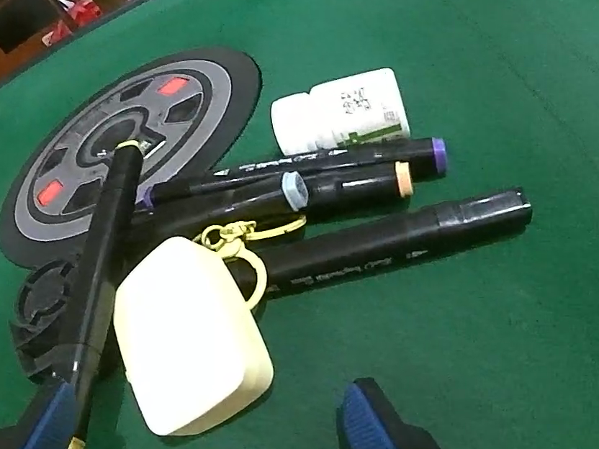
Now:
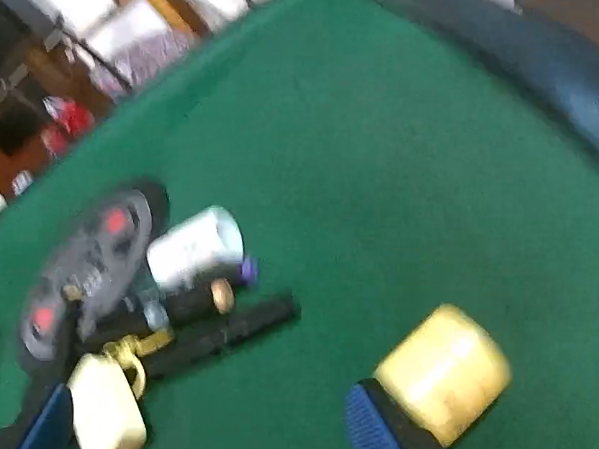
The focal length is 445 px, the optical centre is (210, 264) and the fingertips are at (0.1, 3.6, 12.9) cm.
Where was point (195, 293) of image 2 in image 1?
[352, 170]
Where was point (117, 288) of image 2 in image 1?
[179, 163]
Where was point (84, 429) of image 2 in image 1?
[156, 360]
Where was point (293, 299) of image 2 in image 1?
[519, 200]
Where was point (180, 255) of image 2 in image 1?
[334, 109]
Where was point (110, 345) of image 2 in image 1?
[212, 229]
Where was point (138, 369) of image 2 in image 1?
[257, 269]
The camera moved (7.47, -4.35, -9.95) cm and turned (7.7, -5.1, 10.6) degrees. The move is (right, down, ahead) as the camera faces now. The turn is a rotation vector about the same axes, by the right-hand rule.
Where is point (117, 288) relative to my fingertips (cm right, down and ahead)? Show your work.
Same point in image 1: (179, 163)
Lens distortion: small
With the camera's turn undone = (179, 163) rotated by (-7.7, 5.1, -10.6) degrees = (207, 228)
Parallax in x = 207 − 117 = 90 px
Pixels from centre = 207 − 210 = -3 px
Depth = (focal length × move right − pixels from centre × move ahead) ÷ parallax = (445 × 7.47 − (-3) × (-9.95)) ÷ 90 = (3324.15 − 29.85) ÷ 90 = 3294.3 ÷ 90 = 36.6 cm
Right of the camera ≈ -7.8 cm
Down from the camera ≈ 2.0 cm
Offset = (right, down, depth) − fingertips = (-7.8, 2.0, 36.6) − (0.1, 3.6, 12.9) = (-7.9, -1.6, 23.7) cm
If I closed now, would that point be between the fingertips? no
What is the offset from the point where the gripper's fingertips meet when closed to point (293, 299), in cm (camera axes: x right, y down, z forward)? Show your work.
Same point in image 1: (519, 200)
Lens distortion: too large to triangulate
Estimated depth ≈ 22.0 cm
Right of the camera = (x − centre x) × depth ÷ focal length = (293 − 210) × 22.0 ÷ 445 = 4.1 cm
Down from the camera = (y − centre y) × depth ÷ focal length = (299 − 264) × 22.0 ÷ 445 = 1.7 cm
Offset = (right, down, depth) − fingertips = (4.1, 1.7, 22.0) − (0.1, 3.6, 12.9) = (4.0, -1.9, 9.1) cm
If I closed now, would that point be between the fingertips? no
